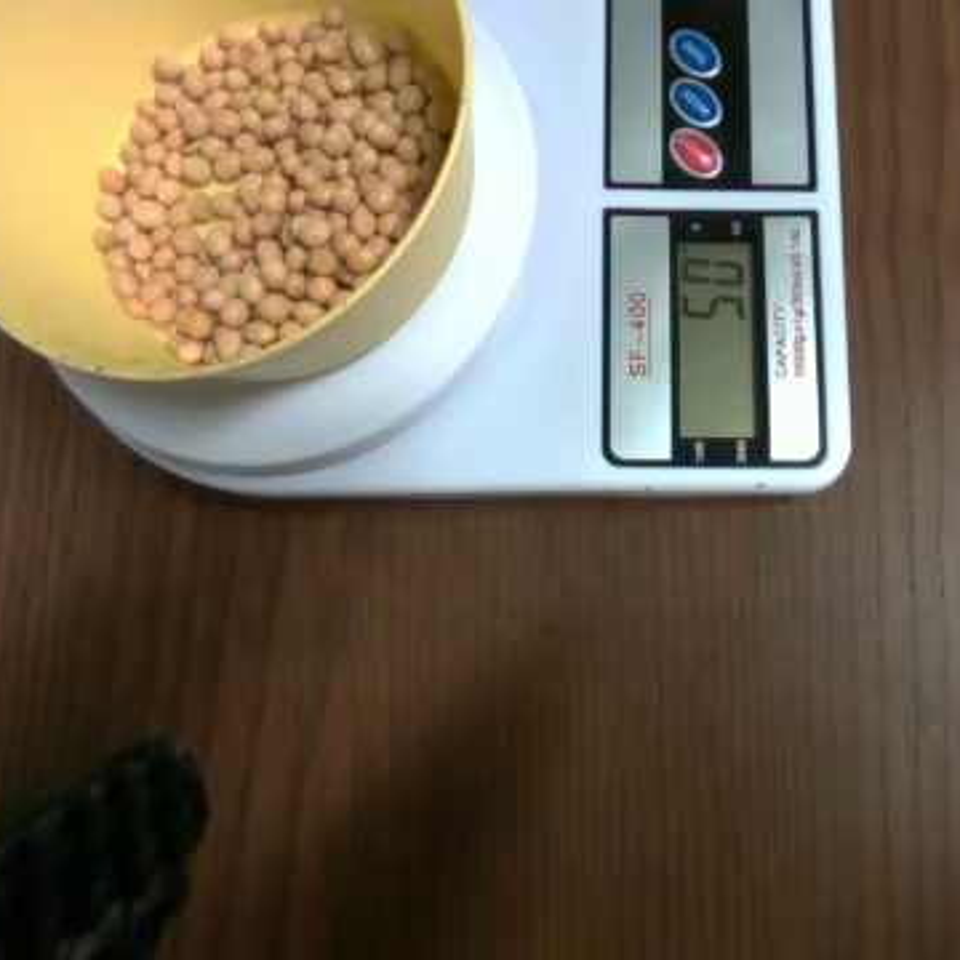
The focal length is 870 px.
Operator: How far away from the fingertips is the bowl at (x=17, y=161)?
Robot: 197 millimetres.
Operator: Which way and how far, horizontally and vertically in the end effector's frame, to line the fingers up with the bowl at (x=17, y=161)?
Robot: 133 millimetres to the left; 52 millimetres up.
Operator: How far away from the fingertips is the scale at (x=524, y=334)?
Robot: 144 millimetres.
